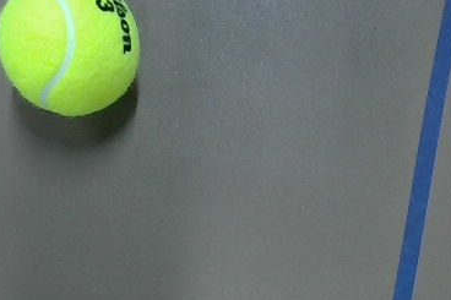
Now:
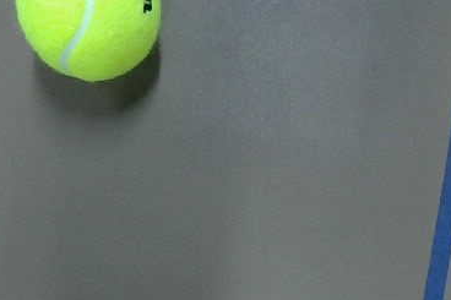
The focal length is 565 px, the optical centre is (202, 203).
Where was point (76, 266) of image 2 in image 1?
[52, 295]
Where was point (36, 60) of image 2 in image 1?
[16, 94]
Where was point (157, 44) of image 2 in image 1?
[135, 81]
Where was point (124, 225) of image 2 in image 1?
[100, 255]
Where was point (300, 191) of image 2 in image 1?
[272, 224]
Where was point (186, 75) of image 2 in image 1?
[163, 109]
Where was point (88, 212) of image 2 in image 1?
[65, 242]
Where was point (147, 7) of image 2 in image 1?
[127, 48]
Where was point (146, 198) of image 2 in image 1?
[122, 229]
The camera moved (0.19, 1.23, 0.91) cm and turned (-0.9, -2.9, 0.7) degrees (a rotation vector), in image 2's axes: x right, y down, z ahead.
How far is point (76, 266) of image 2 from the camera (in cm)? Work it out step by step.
Match in image 1: (52, 295)
Lens distortion: small
With the camera's turn undone = (52, 295) rotated by (0.9, 2.9, -0.7) degrees = (84, 286)
Disparity in y = 286 - 266 = 20 px
Pixels from centre = 286 - 203 = 83 px
Depth = (focal length * move down - pixels from centre * move ahead) / disparity = (565 * 1.23 - 83 * 0.91) / 20 = (694.95 - 75.53) / 20 = 619.42 / 20 = 31.0 cm
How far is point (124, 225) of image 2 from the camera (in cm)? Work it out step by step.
Match in image 1: (100, 255)
Lens distortion: small
With the camera's turn undone = (100, 255) rotated by (0.9, 2.9, -0.7) degrees = (130, 247)
Disparity in y = 247 - 225 = 22 px
Pixels from centre = 247 - 203 = 44 px
Depth = (focal length * move down - pixels from centre * move ahead) / disparity = (565 * 1.23 - 44 * 0.91) / 22 = (694.95 - 40.04) / 22 = 654.91 / 22 = 29.8 cm
